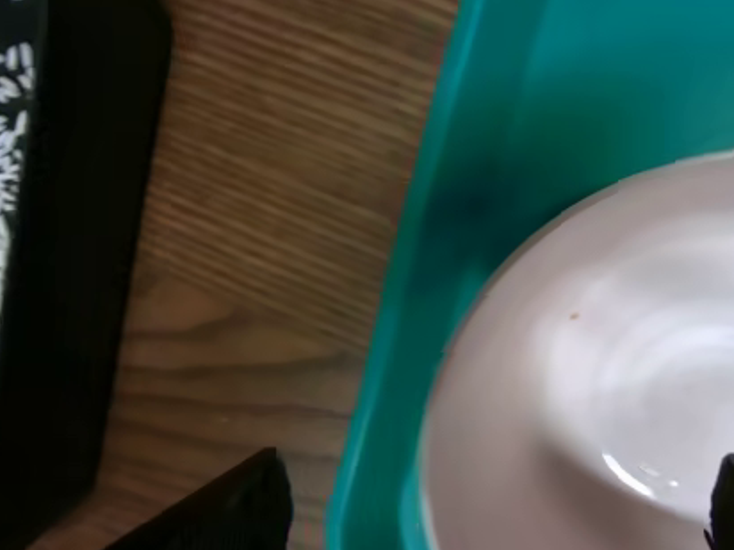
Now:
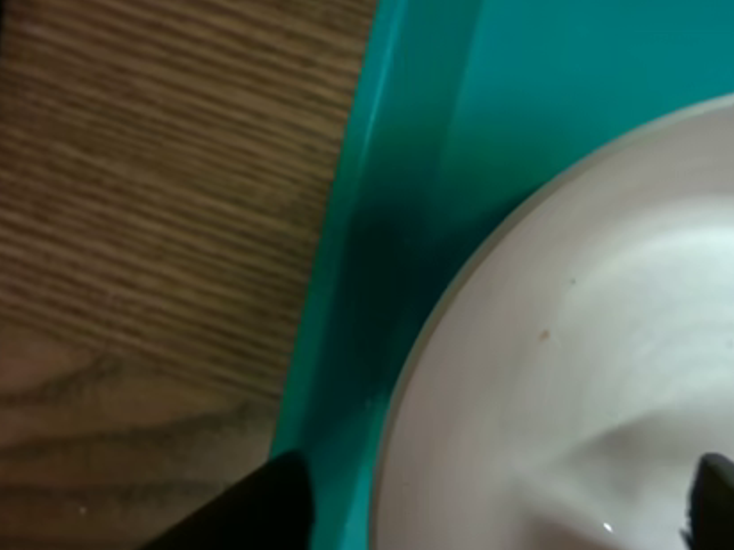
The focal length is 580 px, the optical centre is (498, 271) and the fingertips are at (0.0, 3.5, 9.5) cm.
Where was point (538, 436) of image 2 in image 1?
[561, 392]
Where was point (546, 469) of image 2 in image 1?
[563, 414]
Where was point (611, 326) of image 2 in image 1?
[630, 313]
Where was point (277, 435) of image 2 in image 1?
[364, 380]
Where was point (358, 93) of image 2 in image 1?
[435, 101]
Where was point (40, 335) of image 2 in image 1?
[196, 290]
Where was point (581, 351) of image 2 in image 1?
[603, 331]
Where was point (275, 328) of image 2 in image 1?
[364, 295]
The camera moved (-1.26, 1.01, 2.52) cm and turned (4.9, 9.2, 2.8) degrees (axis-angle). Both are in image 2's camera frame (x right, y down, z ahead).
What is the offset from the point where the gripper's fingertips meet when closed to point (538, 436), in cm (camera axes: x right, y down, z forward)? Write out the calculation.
Match in image 1: (561, 392)
Lens distortion: small
With the camera's turn undone = (561, 392) rotated by (-4.9, -9.2, -2.8) degrees = (475, 443)
Parallax in x = 475 − 538 = -63 px
Pixels from centre = 475 − 498 = -23 px
Depth = (focal length × move right − pixels from centre × move ahead) ÷ parallax = (580 × (-1.26) − (-23) × 2.52) ÷ (-63) = (-730.8 − (-57.96)) ÷ (-63) = -672.84 ÷ (-63) = 10.7 cm
Right of the camera = (x − centre x) × depth ÷ focal length = (538 − 498) × 10.7 ÷ 580 = 0.7 cm
Down from the camera = (y − centre y) × depth ÷ focal length = (436 − 271) × 10.7 ÷ 580 = 3.0 cm
From the fingertips = (right, down, depth) − fingertips = (0.7, 3.0, 10.7) − (0.0, 3.5, 9.5) = (0.7, -0.5, 1.2) cm
Is that point where the fingertips would close? maybe
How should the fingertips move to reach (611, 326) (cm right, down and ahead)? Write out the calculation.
Match in image 1: (630, 313)
Lens distortion: small
With the camera's turn undone = (630, 313) rotated by (-4.9, -9.2, -2.8) degrees = (539, 358)
Parallax in x = 539 − 611 = -72 px
Pixels from centre = 539 − 498 = 41 px
Depth = (focal length × move right − pixels from centre × move ahead) ÷ parallax = (580 × (-1.26) − 41 × 2.52) ÷ (-72) = (-730.8 − 103.32) ÷ (-72) = -834.12 ÷ (-72) = 11.6 cm
Right of the camera = (x − centre x) × depth ÷ focal length = (611 − 498) × 11.6 ÷ 580 = 2.3 cm
Down from the camera = (y − centre y) × depth ÷ focal length = (326 − 271) × 11.6 ÷ 580 = 1.1 cm
From the fingertips = (right, down, depth) − fingertips = (2.3, 1.1, 11.6) − (0.0, 3.5, 9.5) = (2.3, -2.4, 2.1) cm
Is that point where the fingertips would close? no
